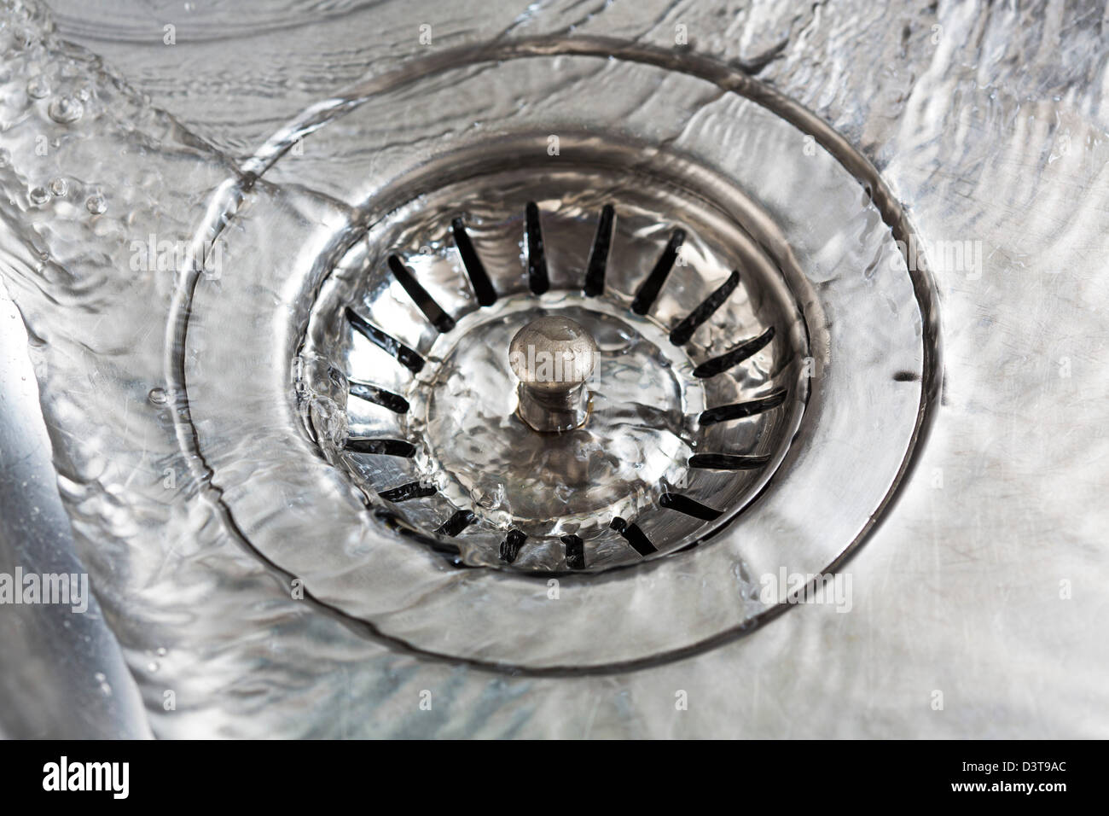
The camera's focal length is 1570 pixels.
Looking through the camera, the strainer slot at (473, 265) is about 24.6 cm away.
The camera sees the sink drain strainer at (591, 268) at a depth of 24.7 cm.
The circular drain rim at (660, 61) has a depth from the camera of 24.3 cm.
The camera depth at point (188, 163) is 23.5 cm.
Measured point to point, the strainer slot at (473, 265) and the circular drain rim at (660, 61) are 4.3 cm apart.
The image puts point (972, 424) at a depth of 21.7 cm.
